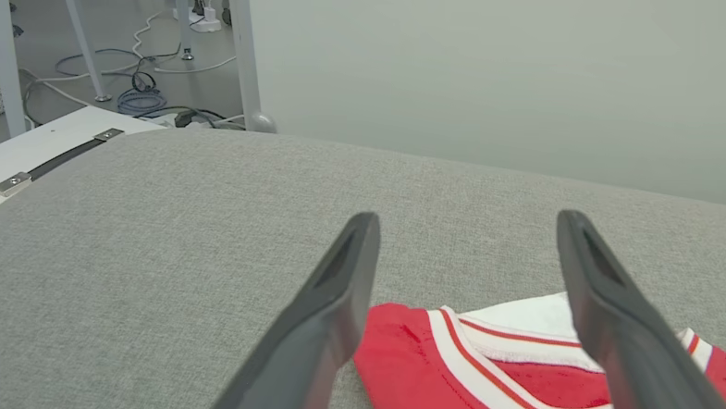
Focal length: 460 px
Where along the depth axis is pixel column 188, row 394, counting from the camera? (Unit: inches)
About 9.3 inches from the camera.

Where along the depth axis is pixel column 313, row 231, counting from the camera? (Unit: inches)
About 12.9 inches from the camera.

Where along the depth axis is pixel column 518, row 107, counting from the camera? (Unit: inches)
About 23.6 inches from the camera.

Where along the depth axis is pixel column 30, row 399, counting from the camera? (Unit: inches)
About 9.4 inches from the camera.

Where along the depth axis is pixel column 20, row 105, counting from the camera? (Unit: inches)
About 40.0 inches from the camera.

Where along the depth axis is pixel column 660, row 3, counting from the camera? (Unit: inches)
About 18.5 inches from the camera.

